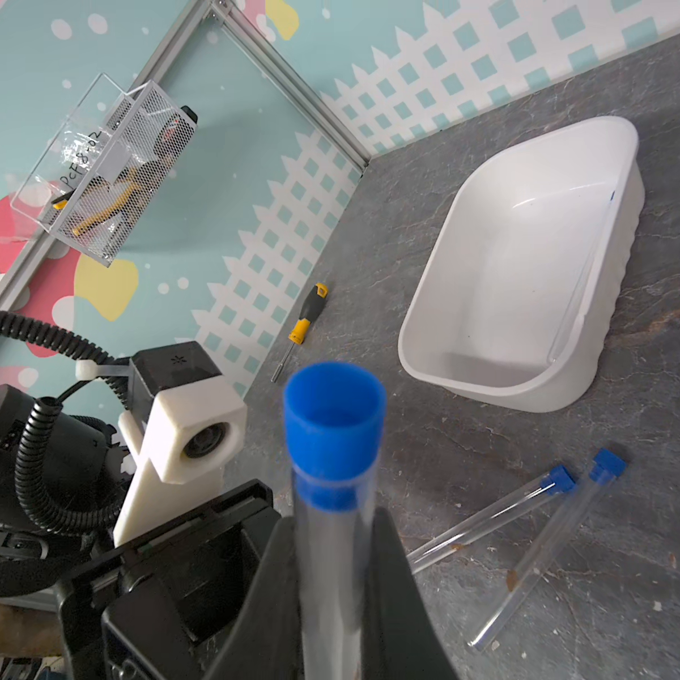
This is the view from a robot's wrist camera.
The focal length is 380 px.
1. In photo terms, if a rope tied to the white tub near 505,327 is pulled leftwards, does the white tub near 505,327 move toward the centre or away from the centre?
Toward the centre.
2. Would a gripper entering from the left border of the photo reach the white tub near 505,327 sooner than one entering from the right border?
No.
3. If only the left half of the picture were blacked out, would the tubbed test tube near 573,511 be mostly blacked out too?
No.
